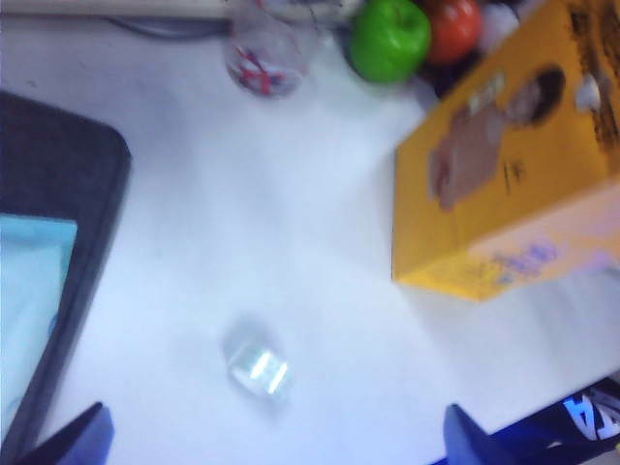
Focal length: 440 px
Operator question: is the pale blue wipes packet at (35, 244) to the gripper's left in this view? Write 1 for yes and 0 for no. 1
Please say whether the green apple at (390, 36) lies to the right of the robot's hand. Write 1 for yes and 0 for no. 1
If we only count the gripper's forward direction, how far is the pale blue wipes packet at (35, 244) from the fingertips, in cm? 14.9 centimeters
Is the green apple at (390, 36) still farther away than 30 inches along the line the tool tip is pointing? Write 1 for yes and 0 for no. 0
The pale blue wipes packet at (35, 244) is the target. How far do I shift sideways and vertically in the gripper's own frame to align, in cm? left by 15.1 centimeters, down by 4.7 centimeters
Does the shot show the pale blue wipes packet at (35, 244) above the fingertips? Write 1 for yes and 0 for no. 1
